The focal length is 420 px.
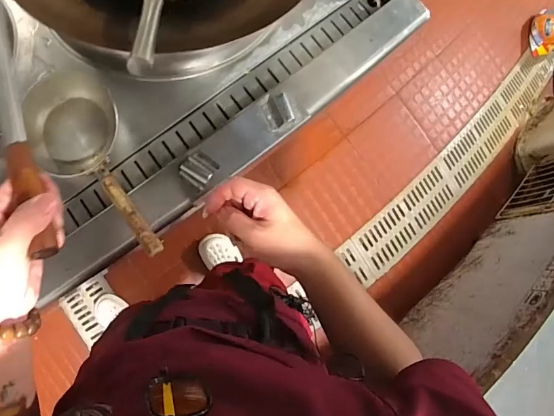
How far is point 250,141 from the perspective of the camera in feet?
2.241

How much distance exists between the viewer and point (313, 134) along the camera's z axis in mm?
1521

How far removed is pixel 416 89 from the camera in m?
1.666

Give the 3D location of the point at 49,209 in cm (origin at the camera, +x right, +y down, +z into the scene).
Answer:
(-16.7, 0.4, 27.6)

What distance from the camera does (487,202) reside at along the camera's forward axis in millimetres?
1737

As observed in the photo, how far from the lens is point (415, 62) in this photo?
1.695 meters

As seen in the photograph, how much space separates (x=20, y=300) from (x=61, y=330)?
1.247 metres

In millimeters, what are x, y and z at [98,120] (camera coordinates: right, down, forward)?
(-314, -156, 681)

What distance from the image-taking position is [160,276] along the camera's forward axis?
4.667 ft

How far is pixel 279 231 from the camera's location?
433mm

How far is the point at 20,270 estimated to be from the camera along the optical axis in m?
0.273

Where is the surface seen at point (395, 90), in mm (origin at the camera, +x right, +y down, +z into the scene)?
(515, -458, 1649)

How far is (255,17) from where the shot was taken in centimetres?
57.9
